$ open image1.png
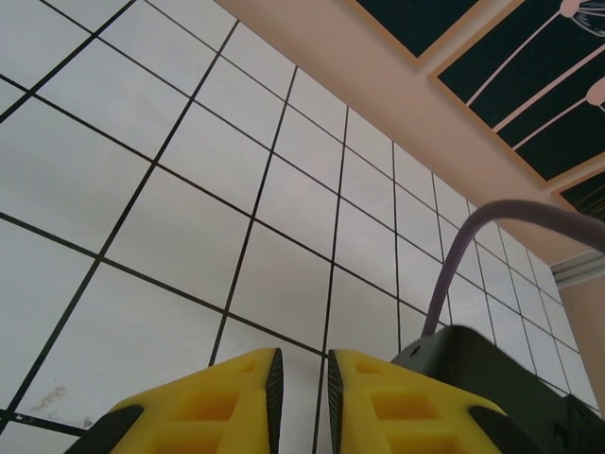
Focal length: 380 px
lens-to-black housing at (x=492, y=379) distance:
12.9 cm.
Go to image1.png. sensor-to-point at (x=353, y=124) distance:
56.5 cm.
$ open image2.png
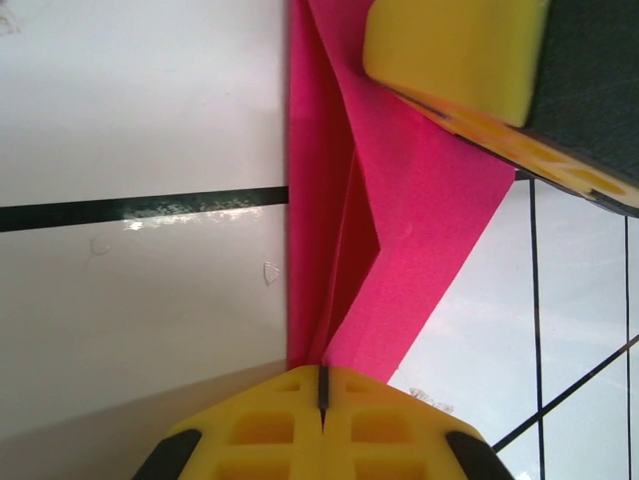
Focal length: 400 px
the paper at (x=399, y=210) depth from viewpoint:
10.7 cm.
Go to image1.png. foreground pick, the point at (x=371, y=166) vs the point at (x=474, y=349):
The point at (x=474, y=349).
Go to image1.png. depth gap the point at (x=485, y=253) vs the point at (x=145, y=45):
26.6 cm.
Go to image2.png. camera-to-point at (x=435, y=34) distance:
6.9 cm.
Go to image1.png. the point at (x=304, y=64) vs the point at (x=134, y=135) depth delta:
23.3 cm.
